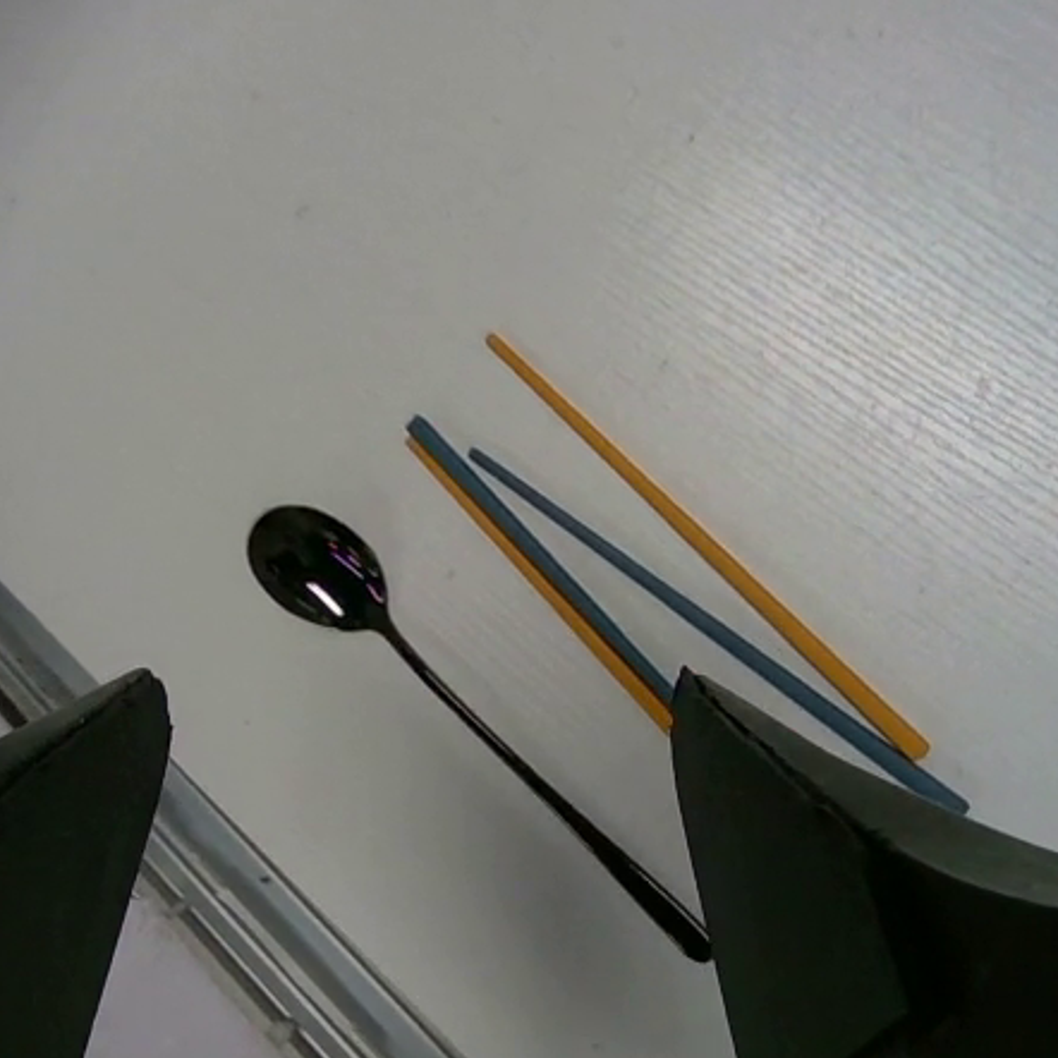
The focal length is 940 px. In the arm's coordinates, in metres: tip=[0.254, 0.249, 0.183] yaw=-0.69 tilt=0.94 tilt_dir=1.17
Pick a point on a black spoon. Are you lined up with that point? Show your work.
Black spoon: at (309, 561)
Going straight down, the gripper lands at: (628, 640)
Error right in the picture ≈ -0.108 m
Error up in the picture ≈ 0.025 m
Picture right, in the arm's axes = (cos(yaw), sin(yaw)) = (cos(-0.69), sin(-0.69)) = (0.771, -0.637)
Picture up, in the arm's axes = (-sin(yaw), cos(yaw)) = (0.637, 0.771)
Move = error right × picture right + error up × picture up = -0.108 × (0.771, -0.637) + 0.025 × (0.637, 0.771) = (-0.067, 0.088) m
Goal = tip + move = (0.254, 0.249) + (-0.067, 0.088) = (0.187, 0.337) m
Length of the move = √((-0.067)² + 0.088²) = 0.111 m
Lined up (within 0.02 m)? 0.111 ≥ 0.02, so no
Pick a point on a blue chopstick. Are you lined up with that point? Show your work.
Blue chopstick: at (721, 633)
Going straight down, the gripper lands at: (628, 640)
Error right in the picture ≈ 0.029 m
Error up in the picture ≈ 0.003 m
Picture right, in the arm's axes = (cos(yaw), sin(yaw)) = (cos(-0.69), sin(-0.69)) = (0.771, -0.637)
Picture up, in the arm's axes = (-sin(yaw), cos(yaw)) = (0.637, 0.771)
Move = error right × picture right + error up × picture up = 0.029 × (0.771, -0.637) + 0.003 × (0.637, 0.771) = (0.024, -0.016) m
Goal = tip + move = (0.254, 0.249) + (0.024, -0.016) = (0.278, 0.233) m
Length of the move = √(0.024² + (-0.016)²) = 0.029 m
Lined up (within 0.02 m)? 0.029 ≥ 0.02, so no
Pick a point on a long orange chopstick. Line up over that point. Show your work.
Long orange chopstick: at (891, 724)
Going straight down, the gripper lands at: (628, 640)
Error right in the picture ≈ 0.078 m
Error up in the picture ≈ -0.022 m
Picture right, in the arm's axes = (cos(yaw), sin(yaw)) = (cos(-0.69), sin(-0.69)) = (0.771, -0.637)
Picture up, in the arm's axes = (-sin(yaw), cos(yaw)) = (0.637, 0.771)
Move = error right × picture right + error up × picture up = 0.078 × (0.771, -0.637) + (-0.022) × (0.637, 0.771) = (0.046, -0.067) m
Goal = tip + move = (0.254, 0.249) + (0.046, -0.067) = (0.300, 0.182) m
Length of the move = √(0.046² + (-0.067)²) = 0.081 m
Lined up before the move (within 0.02 m)? 0.081 ≥ 0.02, so no
